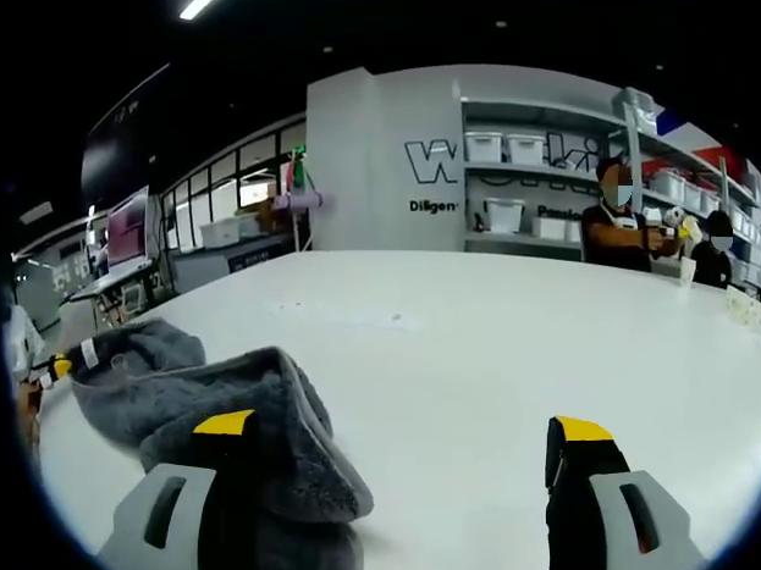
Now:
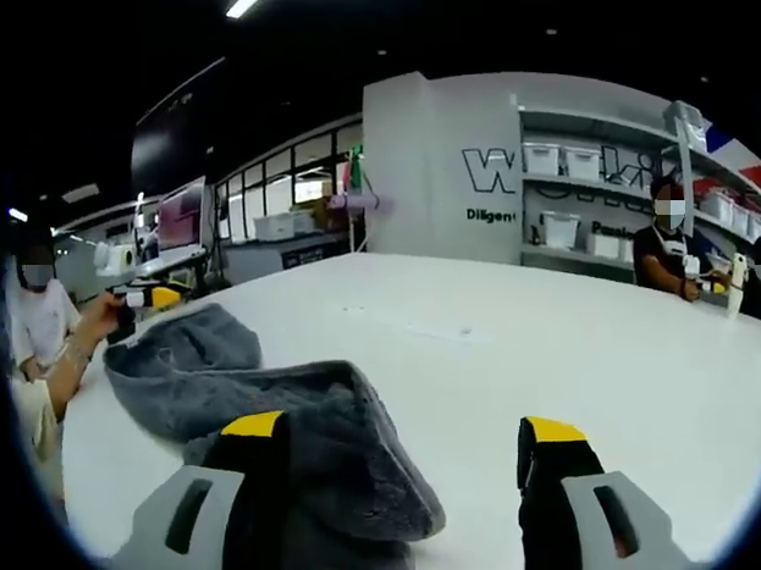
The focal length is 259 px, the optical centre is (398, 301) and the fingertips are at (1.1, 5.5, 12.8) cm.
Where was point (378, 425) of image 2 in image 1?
[298, 404]
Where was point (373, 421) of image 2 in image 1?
[294, 401]
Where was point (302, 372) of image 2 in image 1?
[238, 364]
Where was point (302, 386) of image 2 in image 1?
[240, 378]
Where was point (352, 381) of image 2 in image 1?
[280, 366]
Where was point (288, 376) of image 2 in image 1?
[227, 369]
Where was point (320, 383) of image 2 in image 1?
[255, 373]
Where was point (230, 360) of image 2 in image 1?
[176, 364]
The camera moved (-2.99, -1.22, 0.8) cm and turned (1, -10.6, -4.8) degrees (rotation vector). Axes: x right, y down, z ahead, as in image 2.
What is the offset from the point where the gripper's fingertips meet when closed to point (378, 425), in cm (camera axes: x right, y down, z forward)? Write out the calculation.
Match in image 1: (298, 404)
Lens distortion: too large to triangulate
Depth: about 13.6 cm
Right of the camera: about -1.2 cm
Down from the camera: about 7.1 cm
From the fingertips = (right, down, depth) - fingertips = (-1.2, 7.1, 13.6) - (1.1, 5.5, 12.8) = (-2.3, 1.6, 0.8) cm
Between the fingers? maybe
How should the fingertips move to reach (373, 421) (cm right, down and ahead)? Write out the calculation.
Match in image 1: (294, 401)
Lens distortion: too large to triangulate
Depth: about 13.8 cm
Right of the camera: about -1.5 cm
Down from the camera: about 7.0 cm
From the fingertips = (right, down, depth) - fingertips = (-1.5, 7.0, 13.8) - (1.1, 5.5, 12.8) = (-2.6, 1.5, 1.0) cm
Between the fingers? maybe
